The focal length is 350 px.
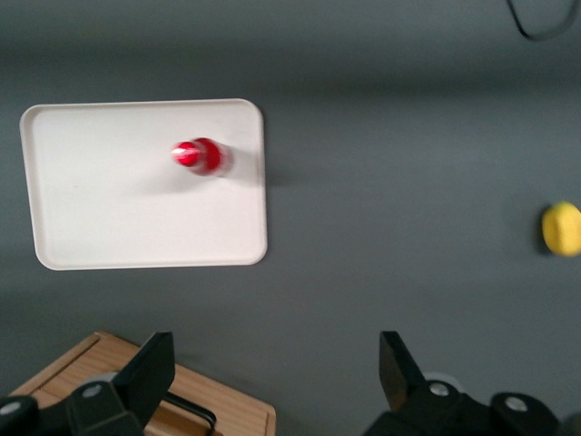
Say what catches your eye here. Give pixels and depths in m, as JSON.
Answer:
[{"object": "yellow lemon", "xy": [563, 227], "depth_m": 0.547}, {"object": "coke bottle", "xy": [201, 156], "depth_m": 0.421}, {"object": "cream-white tray", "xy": [109, 218], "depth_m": 0.569}, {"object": "wooden two-drawer cabinet", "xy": [225, 398], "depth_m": 0.572}]

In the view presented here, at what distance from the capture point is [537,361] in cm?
62.0

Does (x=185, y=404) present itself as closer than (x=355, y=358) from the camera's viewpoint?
Yes

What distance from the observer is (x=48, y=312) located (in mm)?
584

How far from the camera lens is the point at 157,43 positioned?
1.772ft

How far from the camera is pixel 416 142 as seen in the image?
1.868 feet

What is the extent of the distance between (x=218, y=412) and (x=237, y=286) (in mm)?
193

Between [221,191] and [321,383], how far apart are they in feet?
1.236

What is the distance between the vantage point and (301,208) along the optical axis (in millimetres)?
576

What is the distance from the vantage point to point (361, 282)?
593 millimetres

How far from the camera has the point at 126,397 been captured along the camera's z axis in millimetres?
104

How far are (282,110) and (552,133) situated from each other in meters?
0.448

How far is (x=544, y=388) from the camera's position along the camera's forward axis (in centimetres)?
62.6

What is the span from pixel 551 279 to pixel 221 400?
1.961 ft

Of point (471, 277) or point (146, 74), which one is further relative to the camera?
point (471, 277)

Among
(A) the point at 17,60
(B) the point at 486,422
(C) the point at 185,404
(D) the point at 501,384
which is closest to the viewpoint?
(B) the point at 486,422

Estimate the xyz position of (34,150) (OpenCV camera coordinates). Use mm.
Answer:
(-415, -109, 553)

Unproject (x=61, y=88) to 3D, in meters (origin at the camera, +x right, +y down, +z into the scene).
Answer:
(-0.366, -0.204, 0.543)
